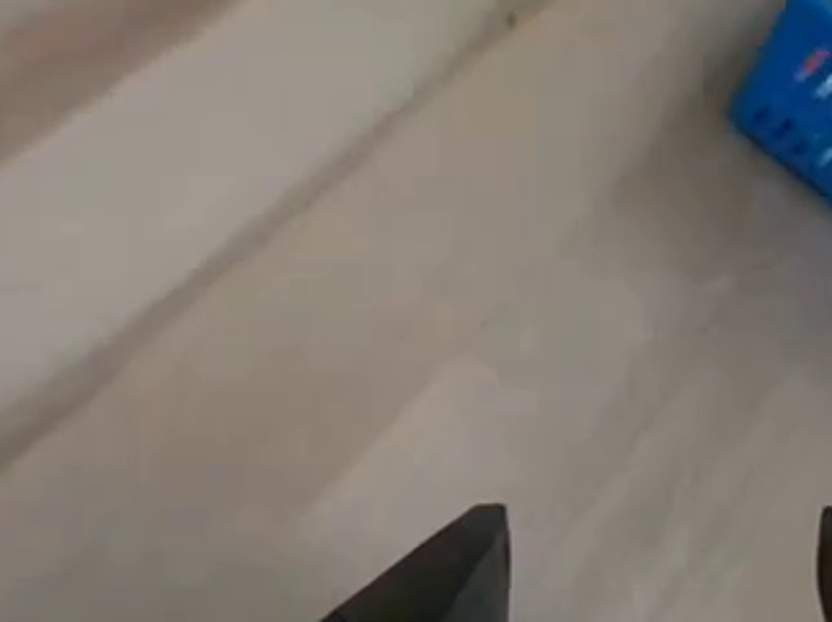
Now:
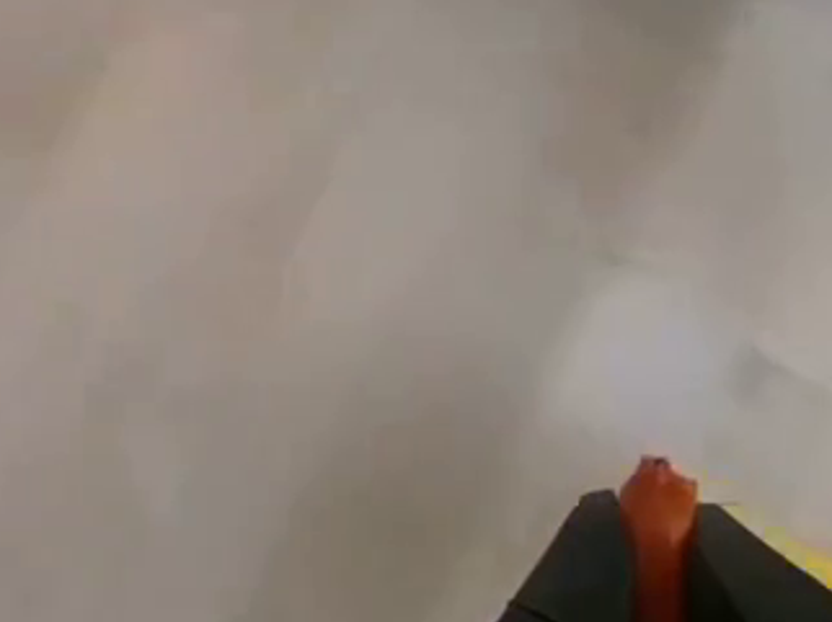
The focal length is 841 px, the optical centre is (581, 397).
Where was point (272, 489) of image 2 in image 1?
out of view
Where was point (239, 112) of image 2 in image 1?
[514, 515]
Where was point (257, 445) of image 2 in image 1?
out of view
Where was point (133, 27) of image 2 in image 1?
[417, 389]
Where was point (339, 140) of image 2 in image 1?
[617, 572]
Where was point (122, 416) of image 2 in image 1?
out of view
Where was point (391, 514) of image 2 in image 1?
out of view
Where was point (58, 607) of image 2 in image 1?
out of view
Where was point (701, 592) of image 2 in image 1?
on the gripper
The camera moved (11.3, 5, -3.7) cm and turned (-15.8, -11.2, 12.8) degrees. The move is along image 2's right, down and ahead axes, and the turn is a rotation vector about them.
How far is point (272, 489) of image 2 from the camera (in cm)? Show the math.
In image 1: out of view, so can't triangulate
Depth ≈ 21.9 cm
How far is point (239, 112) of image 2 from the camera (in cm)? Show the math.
In image 1: (514, 515)
Lens distortion: small
With the camera's turn undone = (514, 515) rotated by (15.8, 11.2, -12.8) degrees = (680, 276)
Shift in x = 680 - 239 = 441 px
Pixels from centre = 680 - 581 = 99 px
Depth = (focal length × move right - pixels from centre × move ahead) / shift = (841 × 11.3 - 99 × (-3.7)) / 441 = (9503.3 - (-366.3)) / 441 = 9869.6 / 441 = 22.4 cm
